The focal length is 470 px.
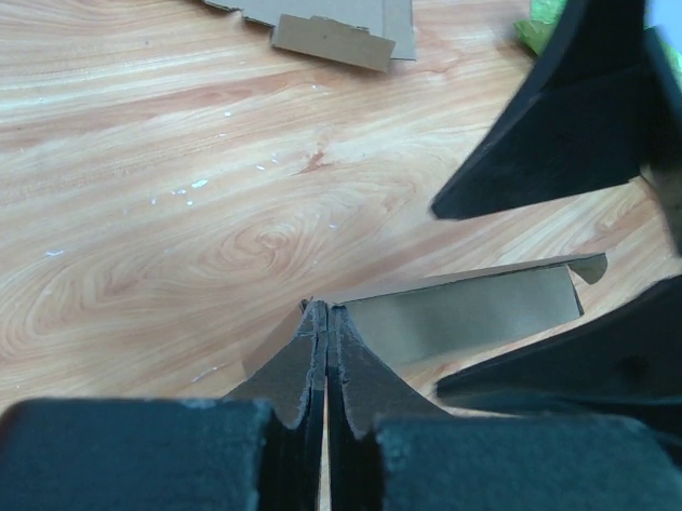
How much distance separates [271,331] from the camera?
235 mm

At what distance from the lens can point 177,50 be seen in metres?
0.28

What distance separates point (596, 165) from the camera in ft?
0.56

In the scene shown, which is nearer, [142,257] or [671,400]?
[671,400]

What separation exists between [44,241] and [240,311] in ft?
0.31

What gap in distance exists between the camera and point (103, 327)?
20.4 centimetres

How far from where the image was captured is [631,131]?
158 mm

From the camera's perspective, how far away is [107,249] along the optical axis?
219mm

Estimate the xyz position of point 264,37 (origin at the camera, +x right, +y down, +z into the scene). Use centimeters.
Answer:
(-5.3, -14.9, 31.8)

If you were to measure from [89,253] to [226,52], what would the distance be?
161mm

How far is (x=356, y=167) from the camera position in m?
0.30

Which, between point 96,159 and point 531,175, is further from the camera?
point 96,159

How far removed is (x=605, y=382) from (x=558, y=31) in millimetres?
104

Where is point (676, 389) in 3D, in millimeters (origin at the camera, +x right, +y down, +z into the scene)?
(61, 24, 85)

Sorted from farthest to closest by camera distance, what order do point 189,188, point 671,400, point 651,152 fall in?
point 189,188 > point 651,152 > point 671,400

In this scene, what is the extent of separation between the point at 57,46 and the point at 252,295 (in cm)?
17.6

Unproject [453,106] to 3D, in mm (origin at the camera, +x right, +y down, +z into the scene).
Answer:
(88, -117, 370)

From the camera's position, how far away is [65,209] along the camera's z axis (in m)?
0.22

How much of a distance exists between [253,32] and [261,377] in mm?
290

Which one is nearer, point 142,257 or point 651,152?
point 651,152

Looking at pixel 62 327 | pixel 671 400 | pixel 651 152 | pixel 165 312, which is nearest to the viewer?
pixel 671 400

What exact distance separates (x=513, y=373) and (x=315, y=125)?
21.9 cm

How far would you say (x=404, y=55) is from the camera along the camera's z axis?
0.34 meters
